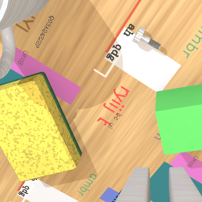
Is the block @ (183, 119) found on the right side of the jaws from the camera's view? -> yes
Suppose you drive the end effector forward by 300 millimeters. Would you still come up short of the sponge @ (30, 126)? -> no
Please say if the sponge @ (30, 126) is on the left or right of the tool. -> left
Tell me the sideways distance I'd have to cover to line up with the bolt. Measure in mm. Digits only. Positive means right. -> -9
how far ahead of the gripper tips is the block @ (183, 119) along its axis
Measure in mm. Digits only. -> 161
